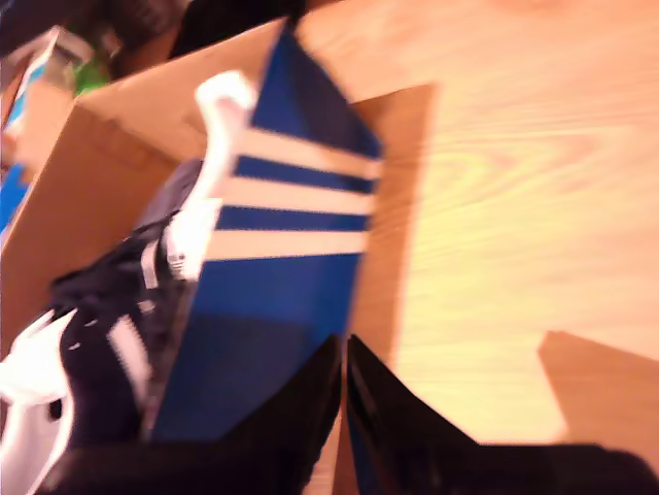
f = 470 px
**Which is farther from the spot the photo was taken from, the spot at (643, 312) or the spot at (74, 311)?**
Probably the spot at (74, 311).

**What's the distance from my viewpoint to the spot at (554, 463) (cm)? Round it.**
Roughly 5 centimeters.

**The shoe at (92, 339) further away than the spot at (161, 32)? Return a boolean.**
False

